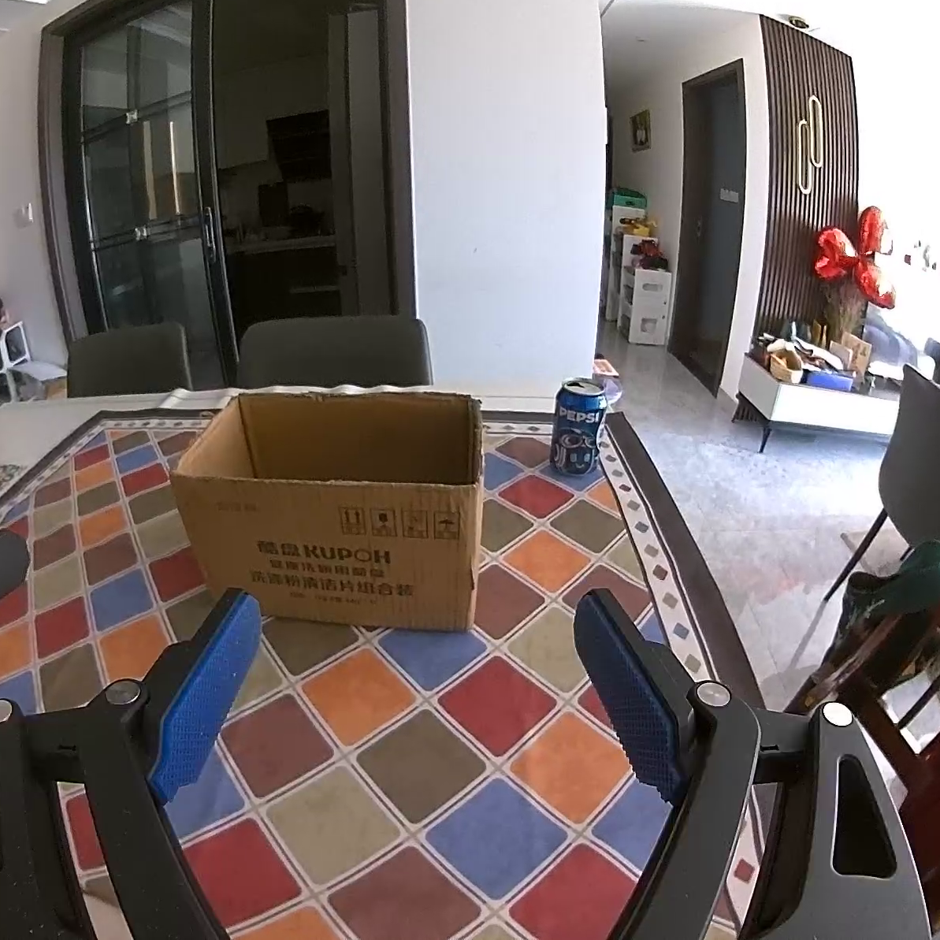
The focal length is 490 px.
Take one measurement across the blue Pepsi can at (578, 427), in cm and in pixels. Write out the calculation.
True size ≈ 11.5 cm
Edges: (574, 473), (584, 378)
Apparent size = √((584 − 574)² + (473 − 378)²) = 96 px
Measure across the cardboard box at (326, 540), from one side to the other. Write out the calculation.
True size ≈ 20.3 cm
Edges: (326, 394), (326, 620)
Apparent size = 620 − 394 = 226 px
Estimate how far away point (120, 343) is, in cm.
96.8
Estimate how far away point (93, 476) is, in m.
0.61
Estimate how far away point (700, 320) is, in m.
2.93
